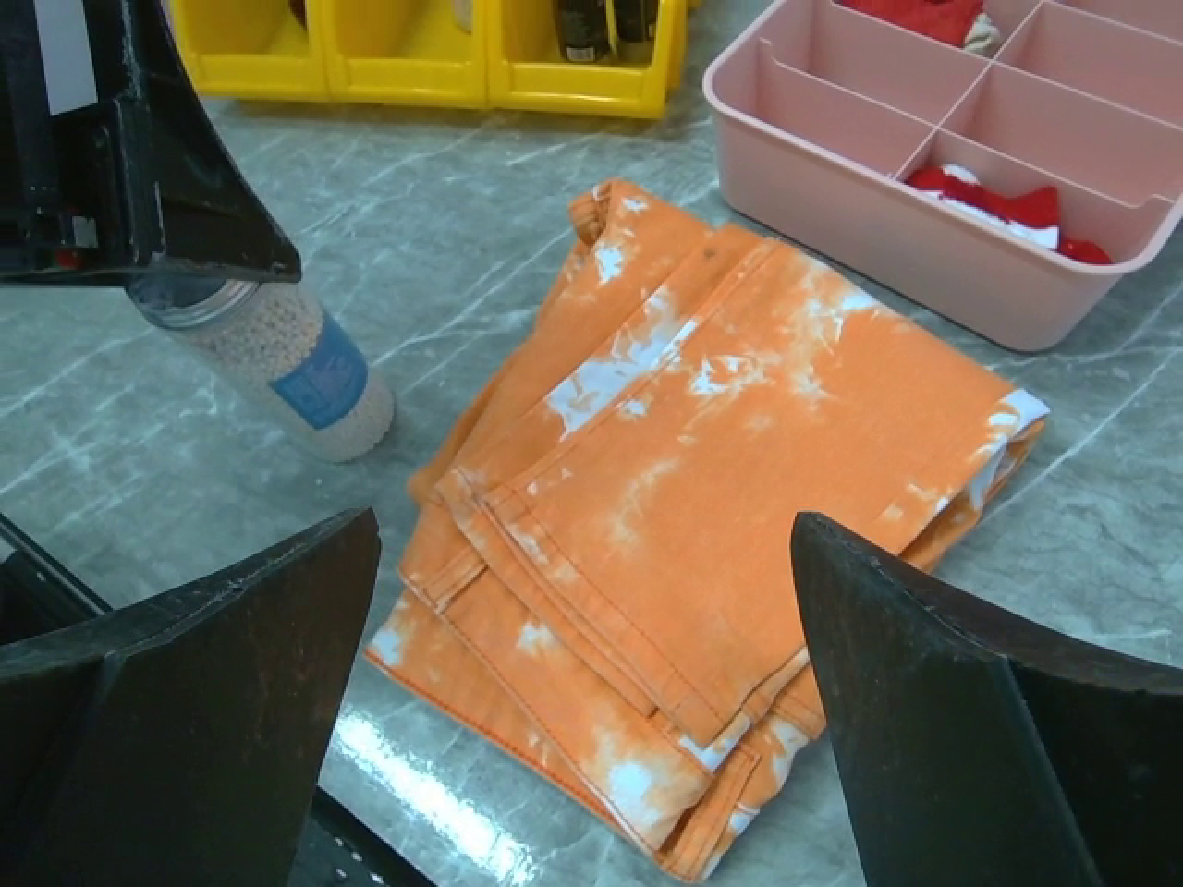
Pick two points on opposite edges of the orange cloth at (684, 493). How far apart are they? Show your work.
True span ≈ 28.3 cm
Edge pixels: (505, 749), (838, 274)
Span in pixels = sqrt((838 - 505)^2 + (749 - 274)^2) = 580 px
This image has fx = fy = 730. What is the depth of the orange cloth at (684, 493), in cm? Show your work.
Depth = focal length * true span / span in pixels = 730 * 28.3 / 580 = 35.6 cm
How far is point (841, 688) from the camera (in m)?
0.116
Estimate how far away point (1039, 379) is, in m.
0.383
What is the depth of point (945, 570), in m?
0.347
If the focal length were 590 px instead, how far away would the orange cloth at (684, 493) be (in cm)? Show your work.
Depth = focal length * true span / span in pixels = 590 * 28.3 / 580 = 28.8 cm
